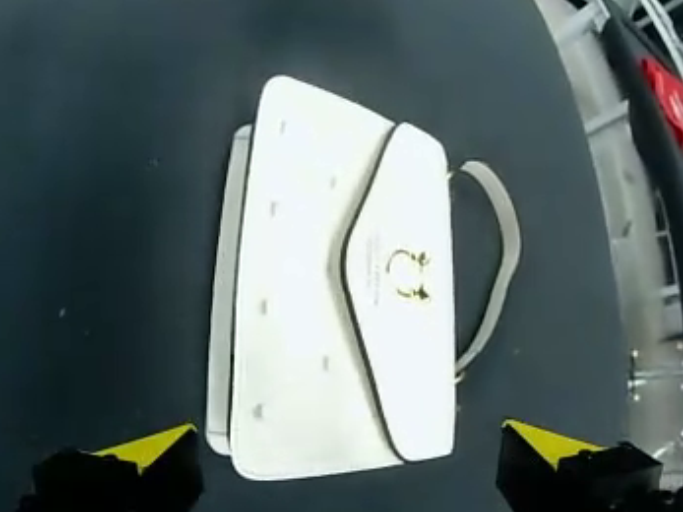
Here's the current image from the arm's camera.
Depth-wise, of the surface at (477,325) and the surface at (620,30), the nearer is the surface at (477,325).
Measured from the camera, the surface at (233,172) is 246 mm away.
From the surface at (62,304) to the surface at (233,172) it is 128 mm.
